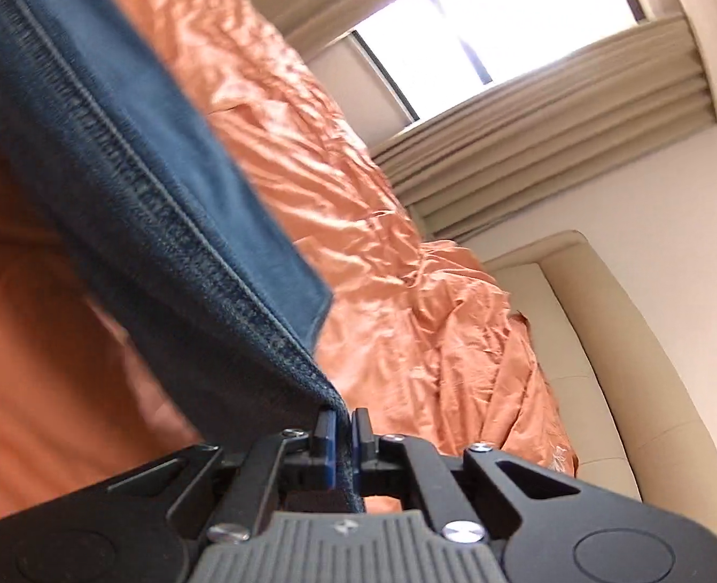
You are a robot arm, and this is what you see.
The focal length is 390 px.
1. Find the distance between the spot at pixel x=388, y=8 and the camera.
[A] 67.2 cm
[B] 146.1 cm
[B] 146.1 cm
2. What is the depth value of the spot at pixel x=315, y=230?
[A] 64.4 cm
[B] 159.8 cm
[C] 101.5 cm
[A] 64.4 cm
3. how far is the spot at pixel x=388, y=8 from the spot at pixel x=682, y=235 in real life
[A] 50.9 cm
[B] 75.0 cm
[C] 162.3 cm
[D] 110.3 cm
[C] 162.3 cm
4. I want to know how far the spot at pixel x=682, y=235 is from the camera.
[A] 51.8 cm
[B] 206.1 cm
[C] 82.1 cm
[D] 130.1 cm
[D] 130.1 cm
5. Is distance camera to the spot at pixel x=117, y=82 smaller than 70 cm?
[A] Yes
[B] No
[A] Yes
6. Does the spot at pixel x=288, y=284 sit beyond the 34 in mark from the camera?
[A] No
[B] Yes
[A] No
